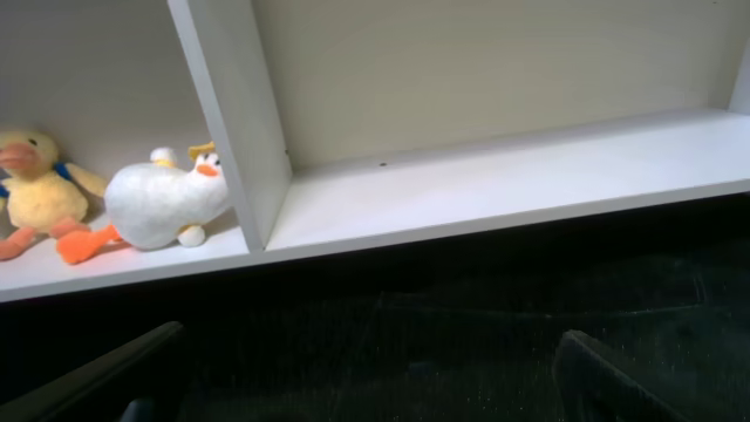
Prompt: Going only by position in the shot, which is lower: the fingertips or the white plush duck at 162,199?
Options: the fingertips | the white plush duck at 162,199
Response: the fingertips

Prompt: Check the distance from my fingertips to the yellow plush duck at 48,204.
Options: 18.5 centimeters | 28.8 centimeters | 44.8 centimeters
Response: 44.8 centimeters

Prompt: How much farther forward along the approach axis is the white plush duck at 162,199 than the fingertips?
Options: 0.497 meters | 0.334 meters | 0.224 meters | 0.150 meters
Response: 0.224 meters

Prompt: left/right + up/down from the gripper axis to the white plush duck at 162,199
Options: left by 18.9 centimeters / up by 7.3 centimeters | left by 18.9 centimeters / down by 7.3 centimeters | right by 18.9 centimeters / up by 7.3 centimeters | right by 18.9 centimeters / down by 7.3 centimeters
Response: left by 18.9 centimeters / down by 7.3 centimeters

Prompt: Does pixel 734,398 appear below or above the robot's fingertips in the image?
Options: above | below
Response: below

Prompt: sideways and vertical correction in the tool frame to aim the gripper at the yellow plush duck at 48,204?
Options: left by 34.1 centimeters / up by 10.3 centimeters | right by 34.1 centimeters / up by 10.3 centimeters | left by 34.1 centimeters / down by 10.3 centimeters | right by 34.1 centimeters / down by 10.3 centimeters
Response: left by 34.1 centimeters / down by 10.3 centimeters

